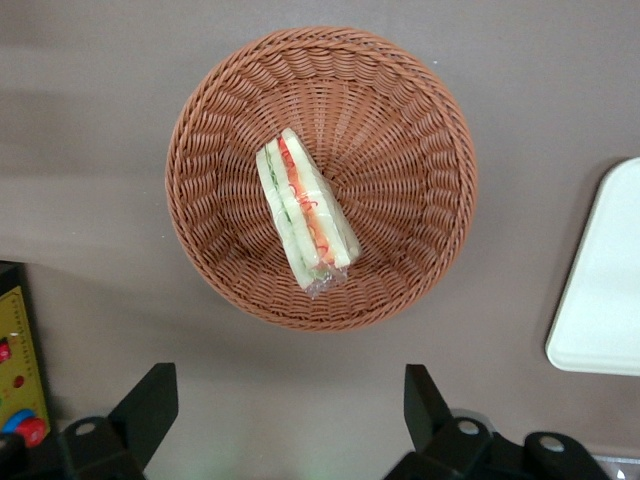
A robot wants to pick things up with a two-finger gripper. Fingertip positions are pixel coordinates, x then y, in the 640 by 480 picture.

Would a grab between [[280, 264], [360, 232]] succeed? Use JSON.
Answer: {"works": true}

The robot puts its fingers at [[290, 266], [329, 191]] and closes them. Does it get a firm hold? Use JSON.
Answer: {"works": false, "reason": "slips"}

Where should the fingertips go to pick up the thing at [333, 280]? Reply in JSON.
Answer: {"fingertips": [[273, 252], [347, 207]]}

